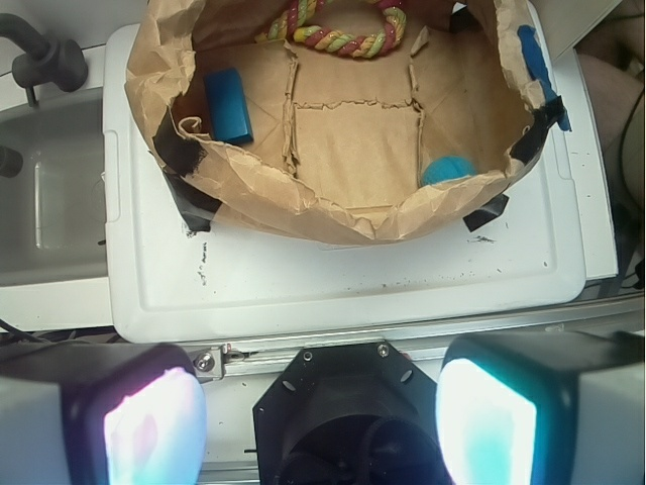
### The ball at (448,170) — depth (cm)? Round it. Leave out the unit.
24

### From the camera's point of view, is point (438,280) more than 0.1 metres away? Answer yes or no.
Yes.

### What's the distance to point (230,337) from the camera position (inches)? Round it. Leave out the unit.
11

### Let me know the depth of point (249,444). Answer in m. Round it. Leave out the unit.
0.27

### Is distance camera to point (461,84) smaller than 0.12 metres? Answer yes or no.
No.

